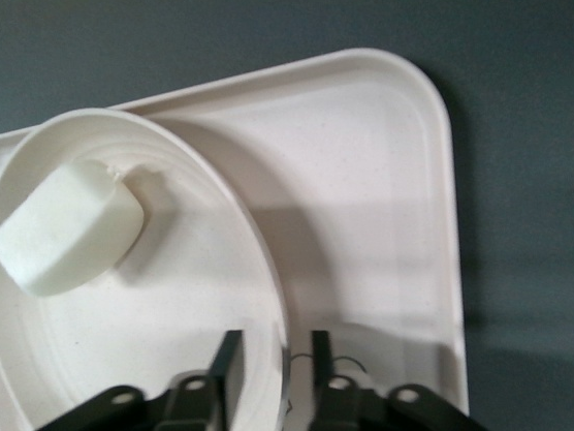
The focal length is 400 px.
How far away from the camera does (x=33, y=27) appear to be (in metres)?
0.23

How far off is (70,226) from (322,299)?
11.2 centimetres

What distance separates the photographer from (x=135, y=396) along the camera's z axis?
11.4cm

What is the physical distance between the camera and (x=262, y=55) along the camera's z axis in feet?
0.57

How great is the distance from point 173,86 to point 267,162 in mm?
65

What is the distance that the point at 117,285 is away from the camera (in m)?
0.22

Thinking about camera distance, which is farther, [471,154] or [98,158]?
[98,158]

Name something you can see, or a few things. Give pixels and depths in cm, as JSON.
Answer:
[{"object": "plate", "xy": [23, 382], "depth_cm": 23.8}]

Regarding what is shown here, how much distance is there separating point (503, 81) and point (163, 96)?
0.14 meters

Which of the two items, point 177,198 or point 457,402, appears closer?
point 457,402

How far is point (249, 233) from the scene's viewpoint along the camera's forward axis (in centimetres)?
17.6

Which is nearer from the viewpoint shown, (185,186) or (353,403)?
(353,403)

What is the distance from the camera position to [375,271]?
0.16 meters

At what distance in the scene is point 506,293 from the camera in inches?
5.66

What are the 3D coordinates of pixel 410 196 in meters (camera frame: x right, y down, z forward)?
(0.047, -0.007, 0.150)

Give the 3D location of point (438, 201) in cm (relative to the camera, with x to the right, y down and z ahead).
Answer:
(5.6, -0.5, 14.6)

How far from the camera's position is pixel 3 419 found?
0.27 meters

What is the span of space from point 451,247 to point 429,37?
3.06 inches
